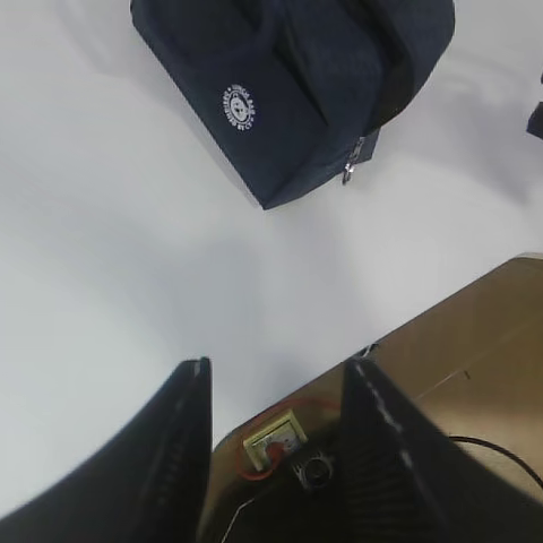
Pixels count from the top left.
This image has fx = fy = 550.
how much further forward from fingertips to the round white bear logo
Reply in plain English.
Answer:
Approximately 341 millimeters.
To center the round white bear logo on the gripper's axis, what sideways and vertical motion is required? Reply in plain English.
Answer:
Adjust 27 millimeters left and 26 millimeters up.
